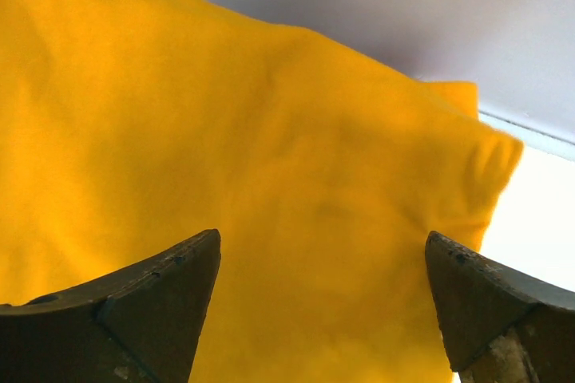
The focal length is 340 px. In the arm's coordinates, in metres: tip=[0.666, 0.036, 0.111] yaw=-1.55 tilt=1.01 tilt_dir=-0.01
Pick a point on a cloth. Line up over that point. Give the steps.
Cloth: at (187, 119)
Going straight down, the gripper lands at: (317, 238)
Error right in the image ≈ -0.069 m
Error up in the image ≈ 0.061 m
Image right, in the arm's axes = (cos(yaw), sin(yaw)) = (cos(-1.55), sin(-1.55)) = (0.021, -1.000)
Image up, in the arm's axes = (-sin(yaw), cos(yaw)) = (1.000, 0.021)
Move = error right × image right + error up × image up = -0.069 × (0.021, -1.000) + 0.061 × (1.000, 0.021) = (0.060, 0.070) m
New position = tip + move = (0.666, 0.036) + (0.060, 0.070) = (0.726, 0.106) m
Distance to move = √(0.060² + 0.070²) = 0.092 m
Already lined up (within 0.02 m)? 0.092 ≥ 0.02, so no
